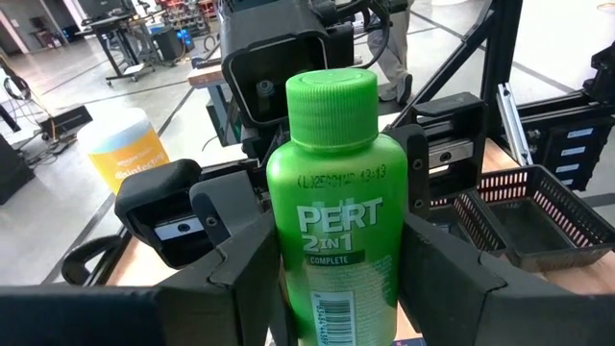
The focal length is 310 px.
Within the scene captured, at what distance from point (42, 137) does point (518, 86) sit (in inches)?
196.23

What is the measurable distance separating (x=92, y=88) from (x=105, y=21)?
1.117 metres

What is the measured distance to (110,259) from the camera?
53.9cm

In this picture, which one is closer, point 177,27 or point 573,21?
point 573,21

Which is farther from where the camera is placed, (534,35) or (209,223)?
(534,35)

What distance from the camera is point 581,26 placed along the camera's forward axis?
10.696ft

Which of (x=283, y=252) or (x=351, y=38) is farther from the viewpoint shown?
(x=351, y=38)

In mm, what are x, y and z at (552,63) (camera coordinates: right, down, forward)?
(2117, -980, 2690)

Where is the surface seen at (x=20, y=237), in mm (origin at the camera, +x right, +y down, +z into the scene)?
(-2157, 461, 2300)

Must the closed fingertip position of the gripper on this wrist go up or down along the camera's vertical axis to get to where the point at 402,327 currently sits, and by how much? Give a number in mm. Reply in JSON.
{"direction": "down", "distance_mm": 158}

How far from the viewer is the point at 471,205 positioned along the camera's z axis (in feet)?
1.441

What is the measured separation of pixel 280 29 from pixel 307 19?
14 mm

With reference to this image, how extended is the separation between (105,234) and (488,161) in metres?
2.396

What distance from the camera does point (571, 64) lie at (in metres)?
2.609

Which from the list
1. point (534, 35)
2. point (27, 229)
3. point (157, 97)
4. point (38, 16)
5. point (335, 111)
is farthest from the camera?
point (38, 16)

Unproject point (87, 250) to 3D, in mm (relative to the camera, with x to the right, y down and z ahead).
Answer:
(-384, 129, 534)

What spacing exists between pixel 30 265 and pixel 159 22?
4.534 m

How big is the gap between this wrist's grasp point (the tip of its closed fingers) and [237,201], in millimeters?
51

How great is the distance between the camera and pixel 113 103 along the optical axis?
447.1 centimetres

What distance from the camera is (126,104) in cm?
433.7

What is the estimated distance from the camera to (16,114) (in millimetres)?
3774

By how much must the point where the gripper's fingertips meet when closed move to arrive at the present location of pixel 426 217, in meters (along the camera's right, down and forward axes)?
(0.050, 0.002, 0.051)

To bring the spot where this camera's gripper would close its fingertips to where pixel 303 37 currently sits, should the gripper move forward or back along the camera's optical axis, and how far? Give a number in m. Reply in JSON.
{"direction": "forward", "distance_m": 0.025}

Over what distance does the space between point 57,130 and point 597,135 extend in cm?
480.8

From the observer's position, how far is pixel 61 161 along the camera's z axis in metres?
3.282

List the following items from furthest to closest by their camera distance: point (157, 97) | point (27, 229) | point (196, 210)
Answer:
point (157, 97)
point (27, 229)
point (196, 210)

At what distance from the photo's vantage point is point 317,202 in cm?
8.1
